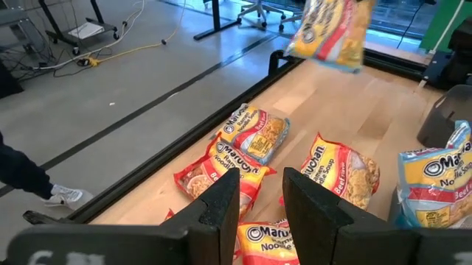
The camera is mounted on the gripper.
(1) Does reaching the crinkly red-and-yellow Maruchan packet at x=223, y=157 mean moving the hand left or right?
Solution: left
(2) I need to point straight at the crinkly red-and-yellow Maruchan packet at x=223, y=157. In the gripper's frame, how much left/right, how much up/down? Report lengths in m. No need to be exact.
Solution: left: 0.03 m, down: 0.11 m
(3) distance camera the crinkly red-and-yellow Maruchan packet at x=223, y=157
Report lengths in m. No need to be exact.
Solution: 0.39 m
